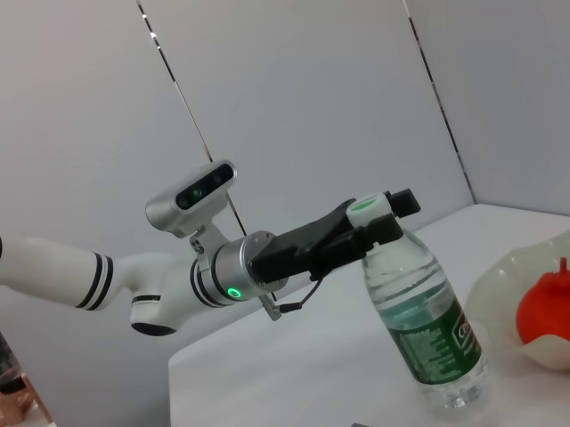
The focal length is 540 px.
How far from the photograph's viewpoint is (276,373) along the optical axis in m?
0.667

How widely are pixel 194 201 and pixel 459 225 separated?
0.532 metres

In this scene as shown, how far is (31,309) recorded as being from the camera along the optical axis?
829mm

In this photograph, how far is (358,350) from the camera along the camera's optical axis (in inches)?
24.99

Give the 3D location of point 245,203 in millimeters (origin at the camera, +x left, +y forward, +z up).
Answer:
(76, 893, 19)

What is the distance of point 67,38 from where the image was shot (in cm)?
80.1

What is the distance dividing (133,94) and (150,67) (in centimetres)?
5.0

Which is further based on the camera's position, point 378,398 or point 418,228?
point 418,228

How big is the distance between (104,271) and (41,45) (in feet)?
1.345

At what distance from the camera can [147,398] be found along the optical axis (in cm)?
88.9

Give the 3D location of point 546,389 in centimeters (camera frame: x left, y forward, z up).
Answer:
(-21.0, 44.8, -14.4)

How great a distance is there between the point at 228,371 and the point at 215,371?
2.7 centimetres

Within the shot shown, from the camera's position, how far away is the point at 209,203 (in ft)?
1.714

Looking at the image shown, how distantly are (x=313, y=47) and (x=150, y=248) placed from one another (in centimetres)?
42.0

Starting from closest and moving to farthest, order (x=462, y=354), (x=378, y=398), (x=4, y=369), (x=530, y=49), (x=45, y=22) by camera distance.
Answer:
(x=462, y=354) < (x=378, y=398) < (x=530, y=49) < (x=45, y=22) < (x=4, y=369)

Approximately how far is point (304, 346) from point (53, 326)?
1.333ft

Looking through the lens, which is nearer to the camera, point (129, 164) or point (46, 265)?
point (46, 265)

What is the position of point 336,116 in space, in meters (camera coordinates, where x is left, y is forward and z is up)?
(-0.076, 0.907, 0.166)

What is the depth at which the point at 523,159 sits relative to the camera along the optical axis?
799mm

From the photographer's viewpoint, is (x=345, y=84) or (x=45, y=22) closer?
(x=45, y=22)

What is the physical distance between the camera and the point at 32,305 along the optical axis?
827mm

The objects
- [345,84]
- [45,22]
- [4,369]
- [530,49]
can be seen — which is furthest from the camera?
[4,369]

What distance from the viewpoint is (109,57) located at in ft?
2.679
